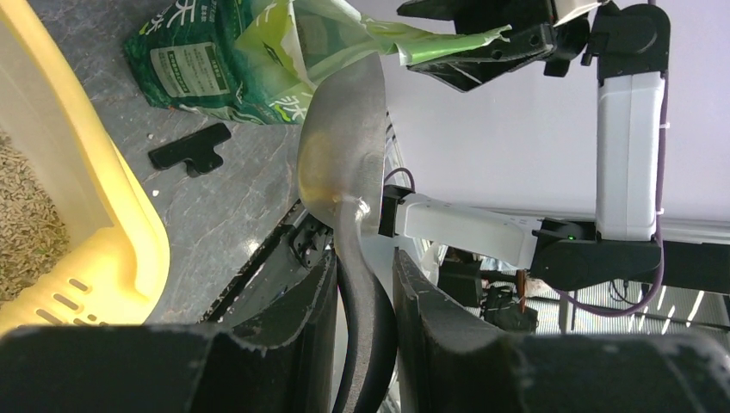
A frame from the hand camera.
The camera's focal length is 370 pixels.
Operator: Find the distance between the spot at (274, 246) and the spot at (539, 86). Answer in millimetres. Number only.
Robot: 536
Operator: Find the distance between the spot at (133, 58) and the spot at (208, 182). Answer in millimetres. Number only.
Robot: 149
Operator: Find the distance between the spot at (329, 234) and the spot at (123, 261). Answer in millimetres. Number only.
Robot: 386
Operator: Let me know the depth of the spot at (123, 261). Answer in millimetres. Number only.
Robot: 269
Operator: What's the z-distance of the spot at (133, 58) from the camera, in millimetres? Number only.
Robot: 344
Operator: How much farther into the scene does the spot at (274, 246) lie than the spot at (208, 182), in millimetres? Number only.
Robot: 106
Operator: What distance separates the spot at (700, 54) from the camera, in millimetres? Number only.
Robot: 537
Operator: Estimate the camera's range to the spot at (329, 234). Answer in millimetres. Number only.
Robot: 639
